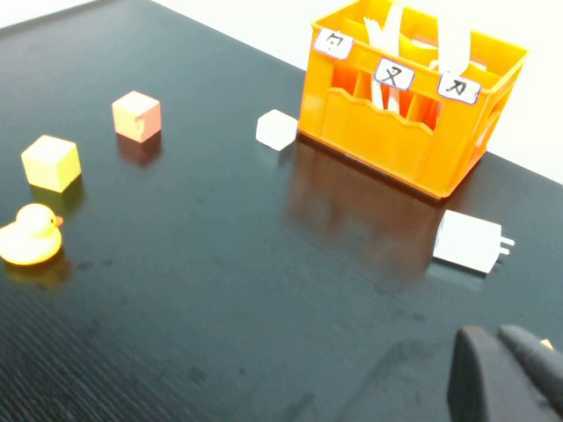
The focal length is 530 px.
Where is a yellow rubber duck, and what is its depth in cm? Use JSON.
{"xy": [30, 236], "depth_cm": 43.1}
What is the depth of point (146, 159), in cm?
56.0
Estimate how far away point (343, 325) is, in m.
0.44
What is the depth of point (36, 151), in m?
0.50
